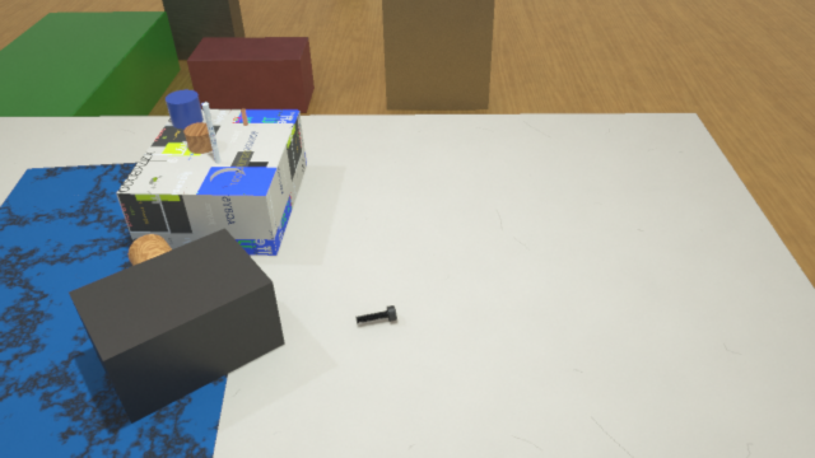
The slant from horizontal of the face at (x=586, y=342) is 0°.
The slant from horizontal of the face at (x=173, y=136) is 0°.
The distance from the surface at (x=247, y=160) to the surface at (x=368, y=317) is 174mm.
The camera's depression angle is 38°.
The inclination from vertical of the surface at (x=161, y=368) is 0°.
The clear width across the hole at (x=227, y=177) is 28mm.
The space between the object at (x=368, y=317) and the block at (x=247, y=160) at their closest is 104mm.
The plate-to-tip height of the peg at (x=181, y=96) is 24mm.
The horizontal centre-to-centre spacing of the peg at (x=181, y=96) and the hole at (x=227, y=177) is 110mm.
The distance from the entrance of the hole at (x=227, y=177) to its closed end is 3mm.
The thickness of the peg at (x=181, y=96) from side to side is 28mm.
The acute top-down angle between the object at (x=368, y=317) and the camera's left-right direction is 14°.
